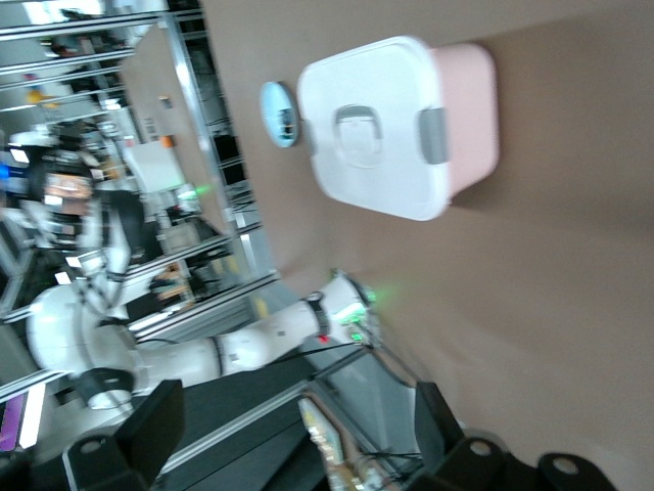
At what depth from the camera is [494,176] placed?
1.988 ft

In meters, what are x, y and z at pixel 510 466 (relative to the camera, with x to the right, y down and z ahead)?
(0.047, 0.057, 0.101)

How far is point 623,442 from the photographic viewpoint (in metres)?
0.578

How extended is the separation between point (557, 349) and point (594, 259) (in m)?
0.178

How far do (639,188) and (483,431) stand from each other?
61.9 cm

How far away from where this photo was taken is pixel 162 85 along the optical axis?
239.5cm

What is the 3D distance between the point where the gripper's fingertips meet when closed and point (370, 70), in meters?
0.470

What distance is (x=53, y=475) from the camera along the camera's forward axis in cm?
10.2

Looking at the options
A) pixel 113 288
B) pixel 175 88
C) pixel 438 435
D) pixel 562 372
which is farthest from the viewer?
pixel 175 88

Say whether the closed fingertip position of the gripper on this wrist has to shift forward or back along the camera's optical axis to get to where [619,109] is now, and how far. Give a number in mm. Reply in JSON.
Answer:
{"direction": "forward", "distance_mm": 270}

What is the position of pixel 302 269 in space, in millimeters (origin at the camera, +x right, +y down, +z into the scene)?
(-98, 83, 1470)

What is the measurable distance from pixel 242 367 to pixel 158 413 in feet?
3.047

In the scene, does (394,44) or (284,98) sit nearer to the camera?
(394,44)

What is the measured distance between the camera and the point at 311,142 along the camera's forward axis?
2.433ft

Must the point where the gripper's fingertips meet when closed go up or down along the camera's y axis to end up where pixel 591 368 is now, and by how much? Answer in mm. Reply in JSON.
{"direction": "down", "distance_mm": 121}

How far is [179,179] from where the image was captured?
110.72 inches

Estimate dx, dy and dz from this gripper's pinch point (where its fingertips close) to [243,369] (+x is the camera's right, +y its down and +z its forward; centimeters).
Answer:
(-21.0, 25.6, 85.3)

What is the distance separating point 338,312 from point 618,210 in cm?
76.1

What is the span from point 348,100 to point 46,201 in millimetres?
446

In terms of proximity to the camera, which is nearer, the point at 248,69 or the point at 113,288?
the point at 113,288

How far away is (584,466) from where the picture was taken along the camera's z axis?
9.5 cm

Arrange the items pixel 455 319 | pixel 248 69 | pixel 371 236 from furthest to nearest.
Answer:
pixel 248 69
pixel 371 236
pixel 455 319

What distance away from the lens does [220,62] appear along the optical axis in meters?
1.430

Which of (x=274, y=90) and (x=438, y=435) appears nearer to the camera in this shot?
(x=438, y=435)

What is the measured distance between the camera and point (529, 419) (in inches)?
28.72

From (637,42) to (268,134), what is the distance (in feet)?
3.417

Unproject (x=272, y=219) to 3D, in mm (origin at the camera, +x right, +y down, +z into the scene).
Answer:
(-224, -109, 1553)
